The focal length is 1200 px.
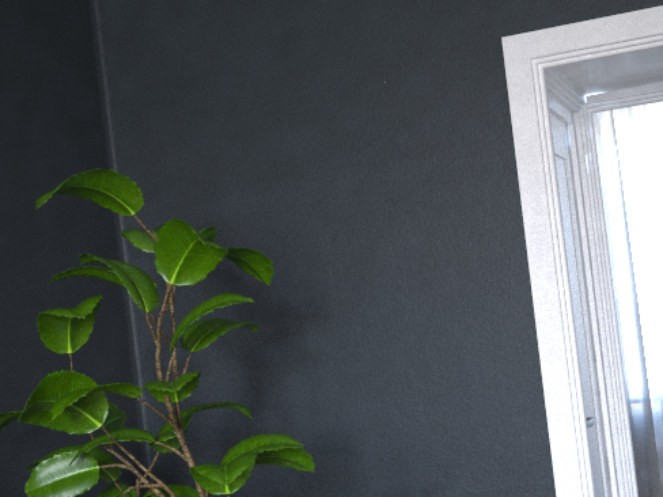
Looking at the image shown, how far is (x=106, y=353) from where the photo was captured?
3.87 meters

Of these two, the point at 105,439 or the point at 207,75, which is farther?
the point at 207,75

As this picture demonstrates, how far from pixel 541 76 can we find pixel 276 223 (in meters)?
0.94

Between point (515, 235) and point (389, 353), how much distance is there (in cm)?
53

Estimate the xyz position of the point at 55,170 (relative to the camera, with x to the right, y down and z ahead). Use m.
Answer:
(-0.85, -0.24, 3.75)

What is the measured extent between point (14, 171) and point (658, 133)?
5.32 meters

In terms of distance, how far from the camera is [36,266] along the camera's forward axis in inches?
141

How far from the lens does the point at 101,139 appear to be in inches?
159

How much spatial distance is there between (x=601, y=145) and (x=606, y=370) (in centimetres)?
388

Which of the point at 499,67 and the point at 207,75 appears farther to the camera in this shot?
the point at 207,75

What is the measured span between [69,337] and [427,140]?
1.33m

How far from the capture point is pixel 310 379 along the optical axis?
379 cm

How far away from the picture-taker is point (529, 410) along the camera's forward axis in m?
3.54

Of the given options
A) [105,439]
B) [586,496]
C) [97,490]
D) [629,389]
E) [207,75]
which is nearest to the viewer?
[105,439]

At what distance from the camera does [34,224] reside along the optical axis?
3.60m

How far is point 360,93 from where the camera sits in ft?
12.3

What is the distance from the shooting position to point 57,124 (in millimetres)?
3801

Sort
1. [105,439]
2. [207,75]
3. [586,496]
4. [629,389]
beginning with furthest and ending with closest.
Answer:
1. [629,389]
2. [207,75]
3. [586,496]
4. [105,439]

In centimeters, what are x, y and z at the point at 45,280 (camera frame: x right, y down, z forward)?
(-85, 10, 361)

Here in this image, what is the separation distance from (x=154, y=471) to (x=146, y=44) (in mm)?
1416

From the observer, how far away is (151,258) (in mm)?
4011

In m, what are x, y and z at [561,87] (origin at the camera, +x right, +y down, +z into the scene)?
(0.76, -0.53, 4.02)

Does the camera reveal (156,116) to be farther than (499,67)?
Yes
